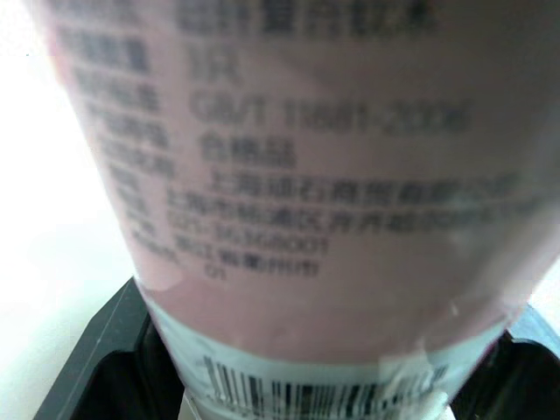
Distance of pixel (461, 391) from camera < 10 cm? Yes
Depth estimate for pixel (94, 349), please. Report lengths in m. About 0.059 m.
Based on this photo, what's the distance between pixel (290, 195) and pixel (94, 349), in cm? Straight line: 4.5 cm.
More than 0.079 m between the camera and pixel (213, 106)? No
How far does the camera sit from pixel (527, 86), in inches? 1.5 in or so.
